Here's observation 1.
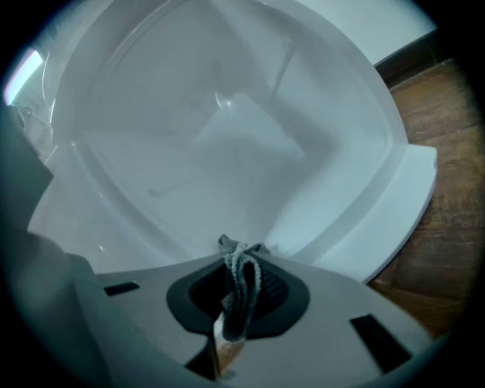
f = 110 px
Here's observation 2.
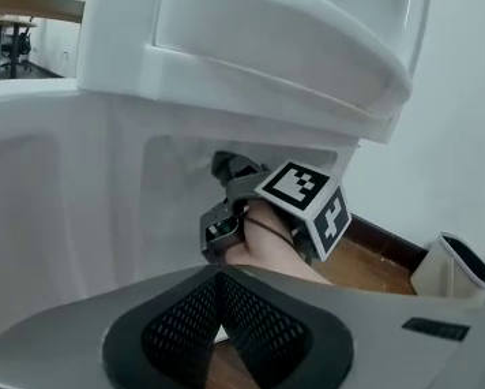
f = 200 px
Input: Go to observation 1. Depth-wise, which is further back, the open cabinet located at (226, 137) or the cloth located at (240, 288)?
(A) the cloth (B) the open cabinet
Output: (B)
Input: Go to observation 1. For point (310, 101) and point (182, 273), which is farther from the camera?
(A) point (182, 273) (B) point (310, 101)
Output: (B)
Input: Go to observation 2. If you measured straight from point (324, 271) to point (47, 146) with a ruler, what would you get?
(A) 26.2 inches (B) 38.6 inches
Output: (A)
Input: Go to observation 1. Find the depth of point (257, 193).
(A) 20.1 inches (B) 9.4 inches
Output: (B)
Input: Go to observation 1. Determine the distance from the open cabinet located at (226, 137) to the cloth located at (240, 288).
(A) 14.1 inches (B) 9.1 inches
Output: (B)
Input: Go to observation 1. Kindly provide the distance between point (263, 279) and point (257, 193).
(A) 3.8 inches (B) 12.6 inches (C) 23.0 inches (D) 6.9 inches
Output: (D)
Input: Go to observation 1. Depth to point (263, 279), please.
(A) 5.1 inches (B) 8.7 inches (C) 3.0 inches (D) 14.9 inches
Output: (C)
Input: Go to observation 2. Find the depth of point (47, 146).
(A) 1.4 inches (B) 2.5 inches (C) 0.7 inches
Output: (B)
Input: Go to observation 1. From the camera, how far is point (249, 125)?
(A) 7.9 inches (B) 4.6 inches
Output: (A)
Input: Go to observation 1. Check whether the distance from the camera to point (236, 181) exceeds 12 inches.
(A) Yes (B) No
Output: (B)
